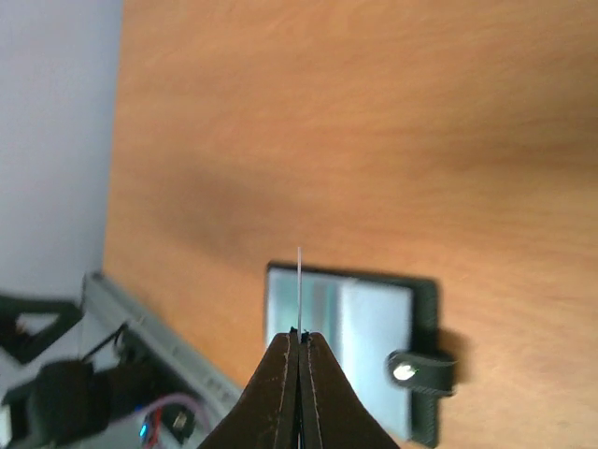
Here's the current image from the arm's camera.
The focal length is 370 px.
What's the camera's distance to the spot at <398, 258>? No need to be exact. About 24 cm from the camera.
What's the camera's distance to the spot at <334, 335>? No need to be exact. About 27 cm from the camera.
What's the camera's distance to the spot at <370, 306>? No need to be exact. About 25 cm from the camera.
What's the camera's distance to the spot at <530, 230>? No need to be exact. About 19 cm from the camera.
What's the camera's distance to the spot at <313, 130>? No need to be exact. About 30 cm from the camera.
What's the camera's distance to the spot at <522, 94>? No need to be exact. About 19 cm from the camera.
